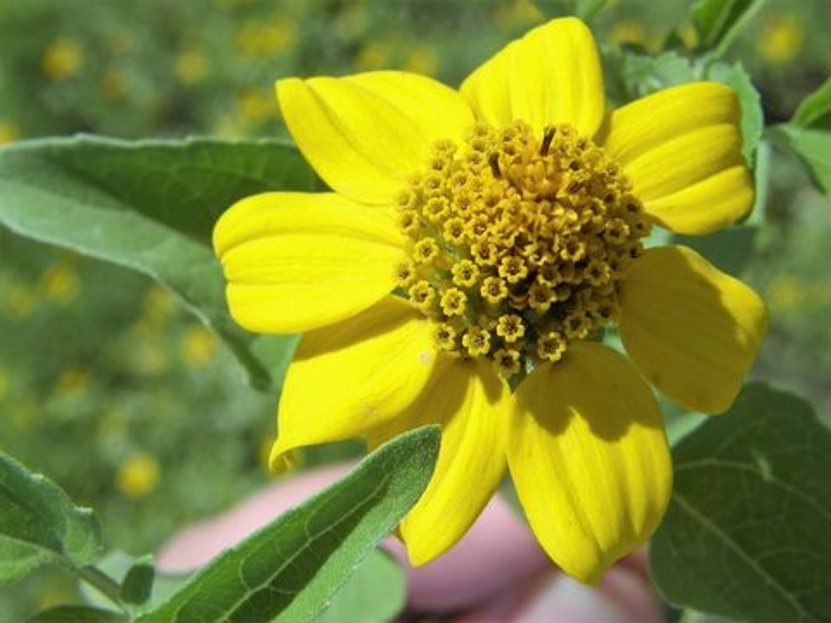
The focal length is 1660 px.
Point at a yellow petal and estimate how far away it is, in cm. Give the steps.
Position in the image: (589, 459)
Edge pixels: (580, 343), (598, 580)
Size in pixels = √((598 - 580)² + (580 - 343)²) = 238 px
Actual size ≈ 1.5 cm
Depth = focal length · actual size / size in pixels = 1660 · 1.5 / 238 = 10.5 cm
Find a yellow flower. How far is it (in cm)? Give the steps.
Position in the image: (516, 237)
Edge pixels: (277, 97), (724, 409)
Size in pixels = √((724 - 277)² + (409 - 97)²) = 545 px
Actual size ≈ 3.5 cm
Depth = focal length · actual size / size in pixels = 1660 · 3.5 / 545 = 10.7 cm
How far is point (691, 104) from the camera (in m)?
0.108
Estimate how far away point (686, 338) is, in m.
0.106
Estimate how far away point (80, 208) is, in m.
0.122
